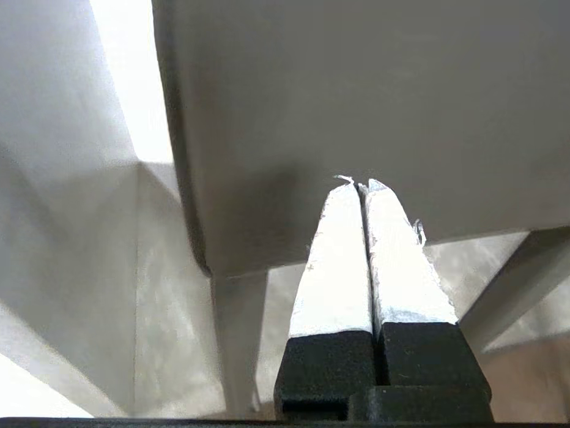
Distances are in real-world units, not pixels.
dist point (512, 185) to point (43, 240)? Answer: 0.436 meters
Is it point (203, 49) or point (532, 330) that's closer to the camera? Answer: point (203, 49)
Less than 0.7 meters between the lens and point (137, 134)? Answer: no
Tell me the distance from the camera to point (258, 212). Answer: 0.220 meters
